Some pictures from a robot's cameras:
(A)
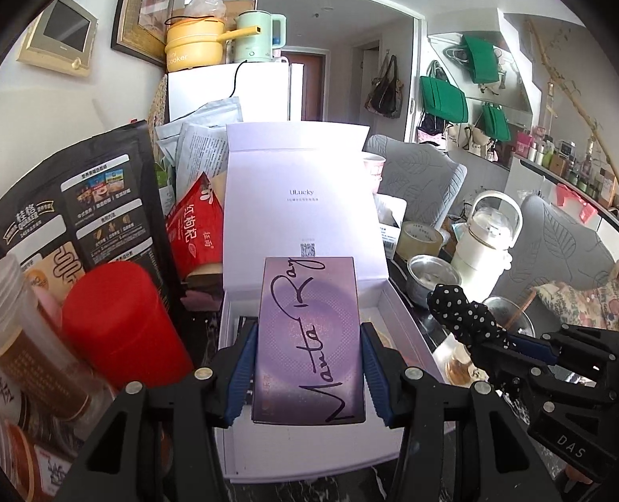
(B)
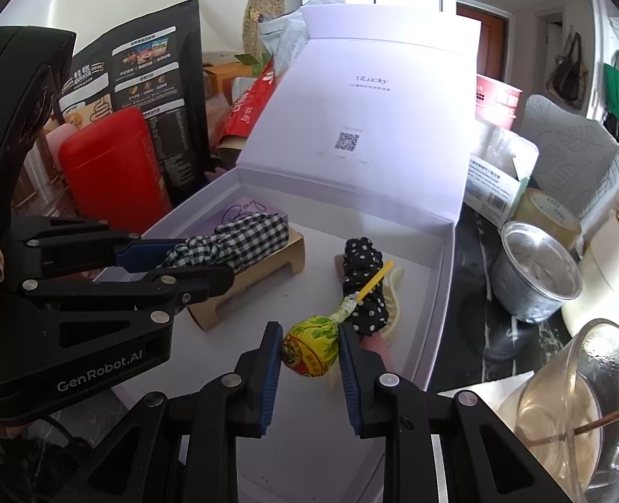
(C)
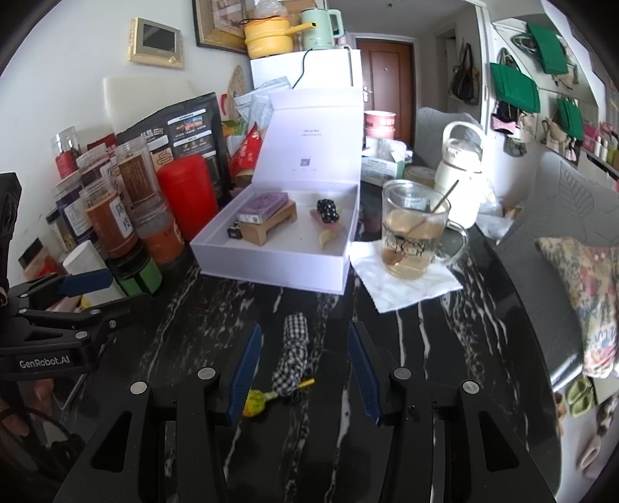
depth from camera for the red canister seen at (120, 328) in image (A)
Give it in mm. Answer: 134
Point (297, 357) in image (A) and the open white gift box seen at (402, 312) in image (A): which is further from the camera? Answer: open white gift box seen at (402, 312) in image (A)
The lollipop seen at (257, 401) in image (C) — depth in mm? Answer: 185
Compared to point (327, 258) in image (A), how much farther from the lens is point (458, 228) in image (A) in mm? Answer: 1511
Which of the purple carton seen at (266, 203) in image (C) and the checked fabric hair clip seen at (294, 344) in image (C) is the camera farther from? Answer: purple carton
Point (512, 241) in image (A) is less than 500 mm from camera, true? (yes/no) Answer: yes
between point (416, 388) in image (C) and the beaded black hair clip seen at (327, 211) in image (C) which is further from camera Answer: beaded black hair clip seen at (327, 211) in image (C)
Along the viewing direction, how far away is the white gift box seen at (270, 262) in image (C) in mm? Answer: 300
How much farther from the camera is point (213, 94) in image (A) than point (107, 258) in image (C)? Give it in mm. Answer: 416
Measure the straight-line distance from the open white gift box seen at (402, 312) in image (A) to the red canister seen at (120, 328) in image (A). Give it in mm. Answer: 303
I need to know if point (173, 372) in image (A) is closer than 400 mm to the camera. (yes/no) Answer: yes
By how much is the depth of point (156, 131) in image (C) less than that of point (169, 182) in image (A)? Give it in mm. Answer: 78
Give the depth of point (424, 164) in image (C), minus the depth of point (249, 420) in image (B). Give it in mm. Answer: 653
